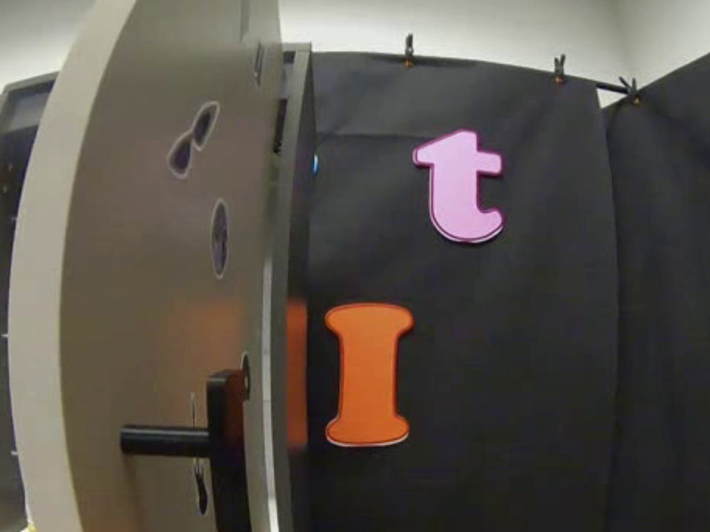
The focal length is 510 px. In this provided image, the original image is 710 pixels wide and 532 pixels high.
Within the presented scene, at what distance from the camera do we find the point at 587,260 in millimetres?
1115

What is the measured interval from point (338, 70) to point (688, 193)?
0.889 m

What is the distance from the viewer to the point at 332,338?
1.053m

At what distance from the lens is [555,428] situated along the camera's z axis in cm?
102.6

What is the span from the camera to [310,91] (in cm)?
55.5

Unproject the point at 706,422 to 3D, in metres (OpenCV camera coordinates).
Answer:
(0.722, 0.336, 0.822)

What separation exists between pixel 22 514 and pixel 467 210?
106.2 cm

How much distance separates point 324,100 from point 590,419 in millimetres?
1065

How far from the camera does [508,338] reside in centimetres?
107.0

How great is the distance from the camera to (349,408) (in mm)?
1018

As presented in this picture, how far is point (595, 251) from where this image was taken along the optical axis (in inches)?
44.11

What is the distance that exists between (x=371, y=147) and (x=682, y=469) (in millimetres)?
1077

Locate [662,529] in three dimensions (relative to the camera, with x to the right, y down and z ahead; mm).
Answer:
(682, 644, 832)

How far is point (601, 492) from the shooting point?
99.1 cm

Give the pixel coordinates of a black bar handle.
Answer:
(181, 439)
